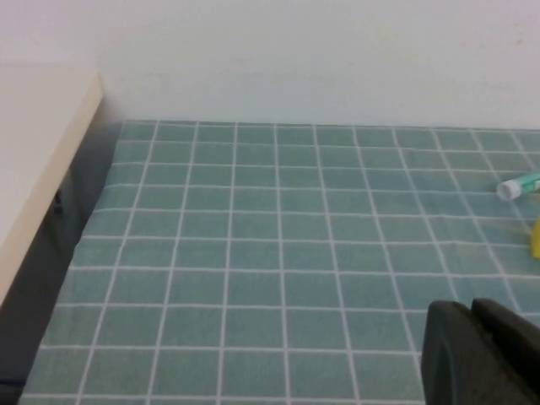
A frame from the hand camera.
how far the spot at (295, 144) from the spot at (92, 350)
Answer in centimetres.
I'd say 32.7 centimetres.
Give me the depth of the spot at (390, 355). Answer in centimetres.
37.7 centimetres or so.
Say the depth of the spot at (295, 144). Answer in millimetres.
It's about 598 millimetres away.
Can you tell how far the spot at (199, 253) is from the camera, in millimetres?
Close to 453 millimetres.
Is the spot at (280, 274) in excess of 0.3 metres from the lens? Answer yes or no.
Yes
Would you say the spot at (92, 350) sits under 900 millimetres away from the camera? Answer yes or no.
Yes
